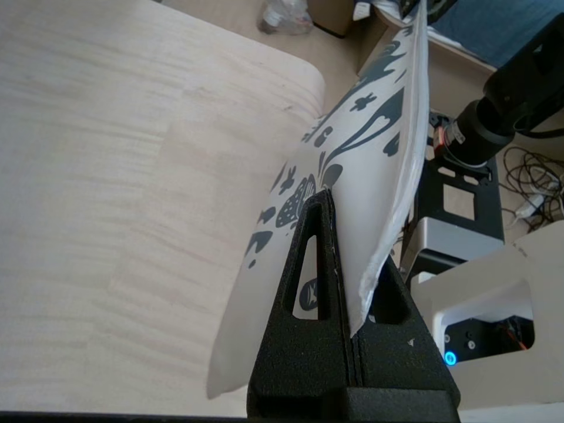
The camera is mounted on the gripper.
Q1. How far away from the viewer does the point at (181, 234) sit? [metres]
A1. 0.269 metres

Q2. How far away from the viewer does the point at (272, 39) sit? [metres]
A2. 1.490 metres

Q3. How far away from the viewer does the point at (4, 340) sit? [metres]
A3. 0.211 metres

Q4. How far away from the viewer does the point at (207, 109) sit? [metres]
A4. 0.322 metres

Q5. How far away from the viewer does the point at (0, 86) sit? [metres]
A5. 0.279 metres

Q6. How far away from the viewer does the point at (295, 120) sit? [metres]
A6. 0.347 metres

